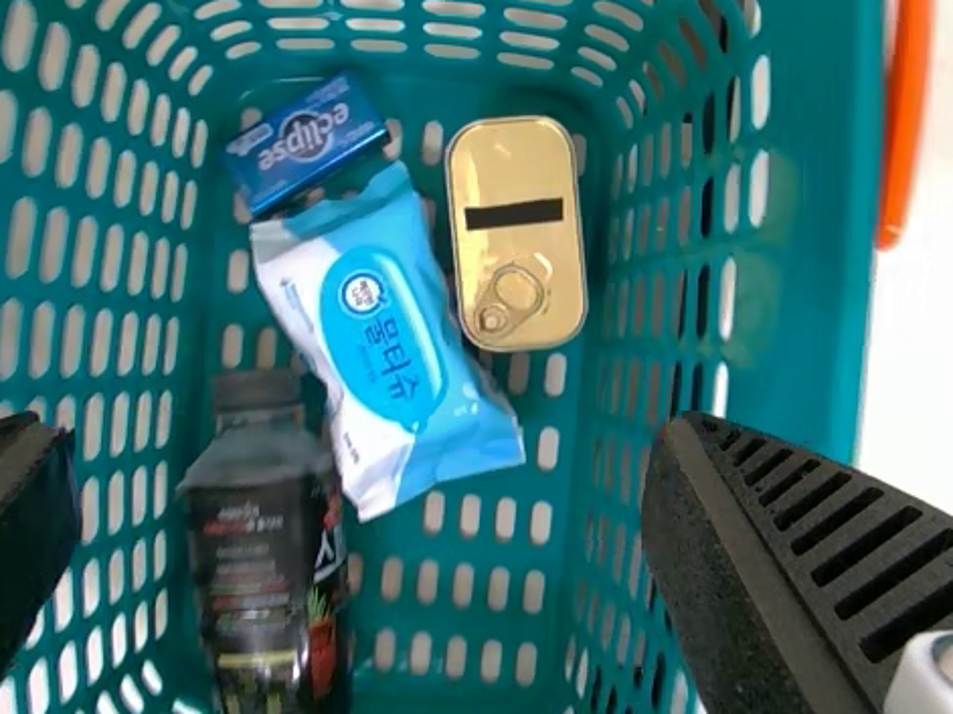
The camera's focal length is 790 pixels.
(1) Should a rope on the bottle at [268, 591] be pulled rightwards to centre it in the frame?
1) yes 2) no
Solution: 1
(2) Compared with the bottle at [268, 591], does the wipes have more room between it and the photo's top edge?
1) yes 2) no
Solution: 2
